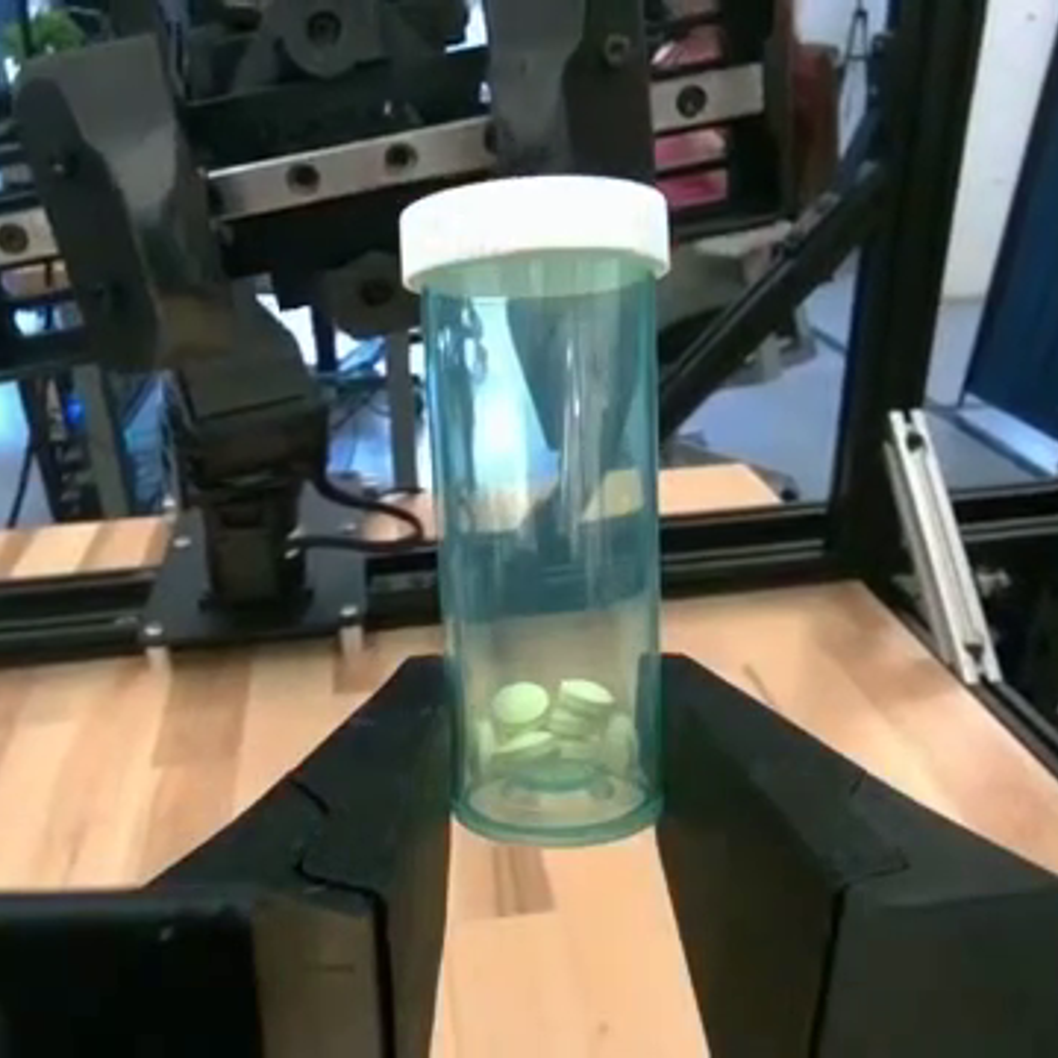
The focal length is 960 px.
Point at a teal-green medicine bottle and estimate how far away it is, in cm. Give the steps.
Position in the image: (533, 251)
Endpoints: (533, 177), (533, 841)
Apparent size = 841 - 177 = 664 px
Real size ≈ 6.6 cm
Distance from the camera = focal length * real size / apparent size = 960 * 6.6 / 664 = 9.5 cm
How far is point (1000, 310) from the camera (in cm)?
290.2
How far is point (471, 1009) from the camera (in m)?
0.33
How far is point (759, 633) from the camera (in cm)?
53.2
